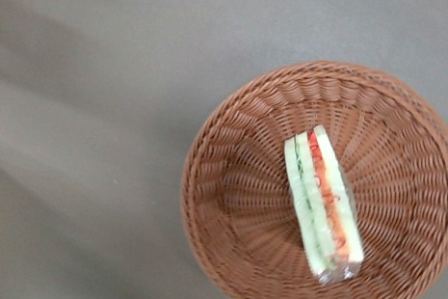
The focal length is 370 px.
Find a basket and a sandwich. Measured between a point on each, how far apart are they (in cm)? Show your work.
Basket: at (232, 235), depth ≈ 45.6 cm
Sandwich: at (323, 203), depth ≈ 35.1 cm
Offset in the image plane ≈ 10.3 cm
Depth offset = 45.6 − 35.1 = 10.5 cm
Straight-line distance = √(offset in the image plane² + depth offset²) = √(10.3² + 10.5²) = 14.7 cm
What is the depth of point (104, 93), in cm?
43.6
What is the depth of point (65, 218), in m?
0.48
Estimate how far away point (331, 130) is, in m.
0.41
